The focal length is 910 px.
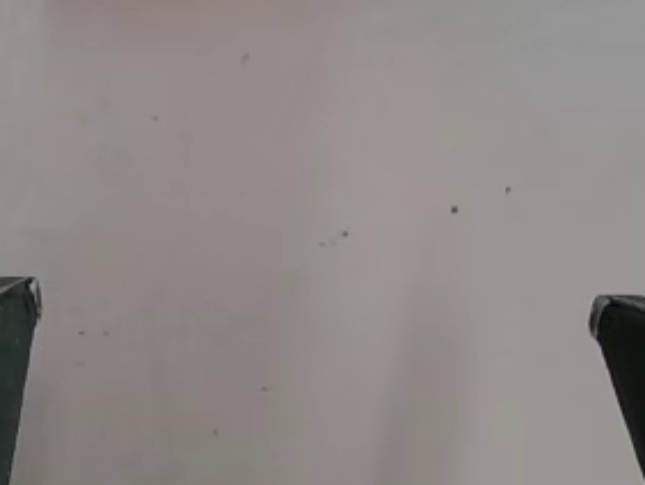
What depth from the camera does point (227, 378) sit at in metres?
0.158

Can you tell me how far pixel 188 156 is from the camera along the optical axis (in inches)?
6.25

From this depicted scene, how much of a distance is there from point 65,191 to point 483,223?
82 millimetres

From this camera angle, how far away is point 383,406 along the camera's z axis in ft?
0.557

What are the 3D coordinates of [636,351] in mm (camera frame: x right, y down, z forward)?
(33, 12, 98)

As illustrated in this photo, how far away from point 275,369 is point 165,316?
22mm

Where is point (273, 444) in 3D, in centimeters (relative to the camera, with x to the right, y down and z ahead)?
(-0.9, 3.6, 16.1)

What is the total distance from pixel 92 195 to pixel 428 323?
0.068m

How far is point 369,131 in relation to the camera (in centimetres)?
17.5

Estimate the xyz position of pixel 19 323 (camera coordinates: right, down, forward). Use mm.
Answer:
(-33, 9, 97)

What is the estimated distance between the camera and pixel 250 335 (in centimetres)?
16.0

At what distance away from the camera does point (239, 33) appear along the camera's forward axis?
16.5cm

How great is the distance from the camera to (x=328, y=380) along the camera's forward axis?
6.54 inches

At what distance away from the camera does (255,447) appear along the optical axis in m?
0.159

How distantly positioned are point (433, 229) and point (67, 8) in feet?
0.260

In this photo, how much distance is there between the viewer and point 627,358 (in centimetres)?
10.0
